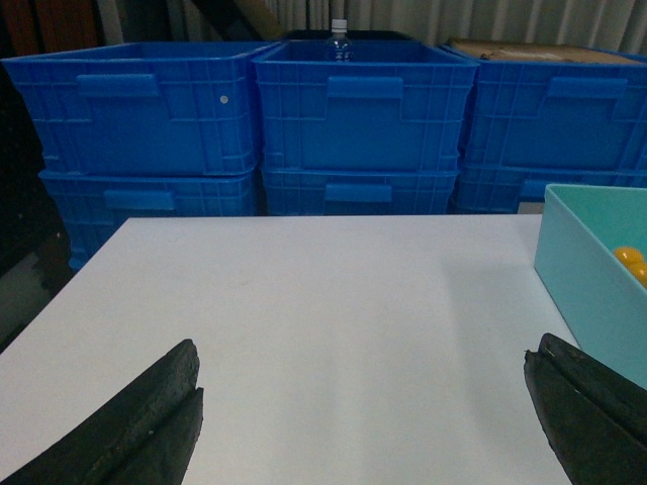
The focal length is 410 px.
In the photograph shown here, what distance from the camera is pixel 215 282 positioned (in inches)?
18.69

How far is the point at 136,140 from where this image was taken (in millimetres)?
577

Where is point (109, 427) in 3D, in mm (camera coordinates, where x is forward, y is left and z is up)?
(71, 39, -30)

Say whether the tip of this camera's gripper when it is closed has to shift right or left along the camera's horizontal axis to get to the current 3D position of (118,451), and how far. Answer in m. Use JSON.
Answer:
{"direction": "left", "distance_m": 0.046}

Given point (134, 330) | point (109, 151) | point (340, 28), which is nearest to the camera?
point (134, 330)

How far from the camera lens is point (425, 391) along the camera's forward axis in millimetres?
338

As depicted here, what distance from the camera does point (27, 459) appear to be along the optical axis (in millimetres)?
287

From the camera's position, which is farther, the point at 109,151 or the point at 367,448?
the point at 109,151

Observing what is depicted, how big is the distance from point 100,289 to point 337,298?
0.267 metres

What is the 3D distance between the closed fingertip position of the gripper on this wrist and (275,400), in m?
0.256

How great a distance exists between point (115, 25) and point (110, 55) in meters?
0.128

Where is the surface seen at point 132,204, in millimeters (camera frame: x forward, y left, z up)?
(608, 300, 71)

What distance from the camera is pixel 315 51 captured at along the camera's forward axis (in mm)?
879

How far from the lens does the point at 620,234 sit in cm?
49.2

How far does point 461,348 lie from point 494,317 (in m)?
0.063

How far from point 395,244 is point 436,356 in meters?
0.210

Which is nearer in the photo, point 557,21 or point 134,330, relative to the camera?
point 134,330

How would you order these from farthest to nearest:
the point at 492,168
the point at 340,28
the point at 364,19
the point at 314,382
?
1. the point at 364,19
2. the point at 340,28
3. the point at 492,168
4. the point at 314,382

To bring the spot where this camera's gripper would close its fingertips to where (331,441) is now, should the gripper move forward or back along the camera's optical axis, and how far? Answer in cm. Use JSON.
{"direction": "forward", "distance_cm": 19.9}

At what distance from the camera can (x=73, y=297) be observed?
44.7 cm

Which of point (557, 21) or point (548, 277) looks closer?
point (548, 277)

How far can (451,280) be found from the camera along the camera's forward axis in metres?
0.477

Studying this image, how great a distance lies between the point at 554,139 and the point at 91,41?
94.5 cm

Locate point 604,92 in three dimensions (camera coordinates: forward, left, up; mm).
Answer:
(591, -387, 231)

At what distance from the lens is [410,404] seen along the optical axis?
0.327 m

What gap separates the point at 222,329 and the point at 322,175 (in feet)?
1.060

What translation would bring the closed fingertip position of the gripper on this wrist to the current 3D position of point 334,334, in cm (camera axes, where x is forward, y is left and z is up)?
(29.7, 0.9, -5.7)
